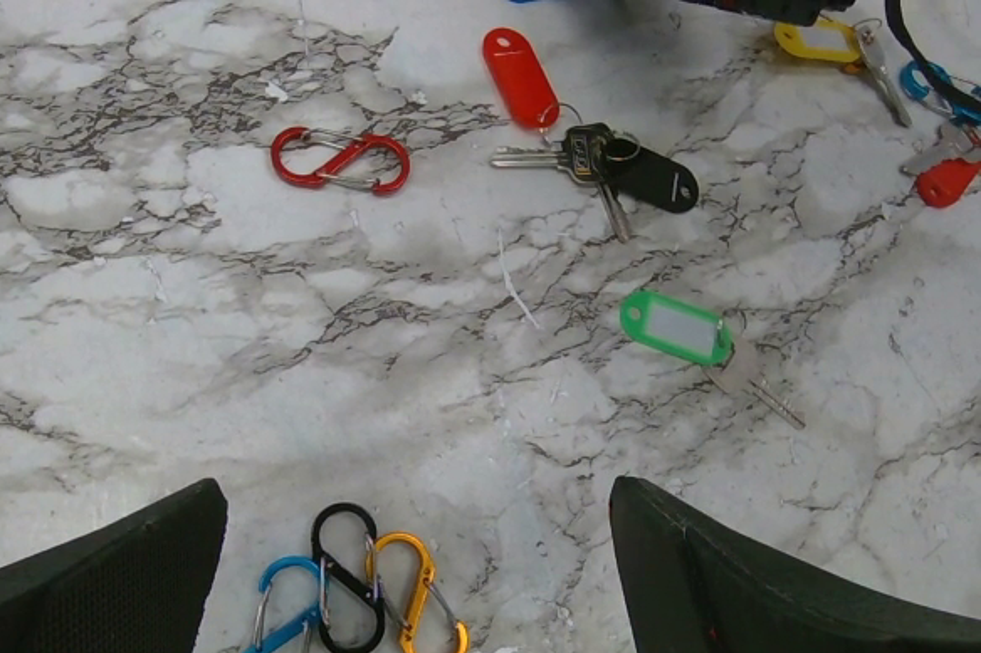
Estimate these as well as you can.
Q1. Which direction on screen, down or up, brings the red clip near (351, 146) to the green tag near (662, 323)?
A1. down

Q2. What lateral direction in this image must the red clip near (351, 146) travel to become aligned with the gripper?
A2. right

Q3. farther from the fingertips — the red tag near (516, 71) or the blue clip near (262, 647)?
A3. red tag

Q4. With a forward move of 20 centimeters, do the fingertips end up short of where they'd be level with the green tag near (662, 323)? Write 1 for yes and 0 for no.
A4. 0

Q5. From the green tag near (662, 323), is the gripper toward the right or left edge of the image?
A5. left

